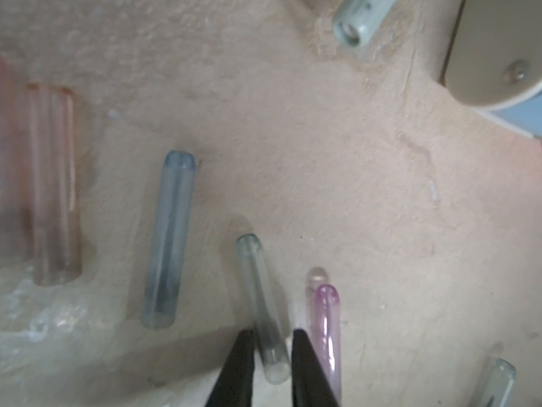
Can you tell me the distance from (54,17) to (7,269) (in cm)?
5.9

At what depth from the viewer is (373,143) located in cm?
9.3

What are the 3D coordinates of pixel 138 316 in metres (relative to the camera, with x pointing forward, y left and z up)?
(0.082, 0.038, -0.030)

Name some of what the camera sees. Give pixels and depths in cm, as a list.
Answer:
- loose cap (261, 308): 9.1 cm

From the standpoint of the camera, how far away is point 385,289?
4.14 inches

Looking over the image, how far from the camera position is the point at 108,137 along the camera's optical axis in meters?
0.072

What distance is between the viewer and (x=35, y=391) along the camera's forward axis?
3.10 inches

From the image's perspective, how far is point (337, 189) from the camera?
3.61 inches

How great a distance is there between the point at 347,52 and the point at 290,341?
9.2 centimetres

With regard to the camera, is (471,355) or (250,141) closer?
(250,141)

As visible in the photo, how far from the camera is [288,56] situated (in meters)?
0.080

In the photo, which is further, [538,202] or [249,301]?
[538,202]

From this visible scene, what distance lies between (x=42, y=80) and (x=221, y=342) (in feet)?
0.270

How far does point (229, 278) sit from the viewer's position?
0.087m

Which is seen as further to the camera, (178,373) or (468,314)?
(468,314)

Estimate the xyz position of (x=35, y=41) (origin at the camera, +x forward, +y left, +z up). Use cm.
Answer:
(6.4, 5.5, 3.6)

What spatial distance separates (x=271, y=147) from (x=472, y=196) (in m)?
0.086

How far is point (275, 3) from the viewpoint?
76 mm
